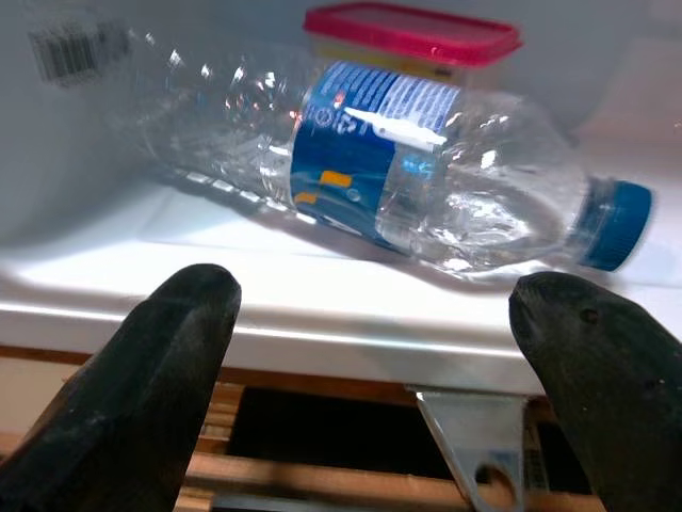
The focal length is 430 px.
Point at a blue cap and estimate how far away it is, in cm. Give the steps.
Pixel: (623, 224)
Endpoints: (601, 269), (638, 185)
Apparent size = √((638 - 601)² + (269 - 185)²) = 92 px
Physical size ≈ 2.7 cm
Depth = focal length · physical size / apparent size = 430 · 2.7 / 92 = 12.6 cm
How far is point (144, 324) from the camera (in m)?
0.069
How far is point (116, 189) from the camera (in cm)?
18.3
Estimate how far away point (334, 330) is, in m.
0.140
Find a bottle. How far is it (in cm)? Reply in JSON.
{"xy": [460, 180], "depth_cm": 13.7}
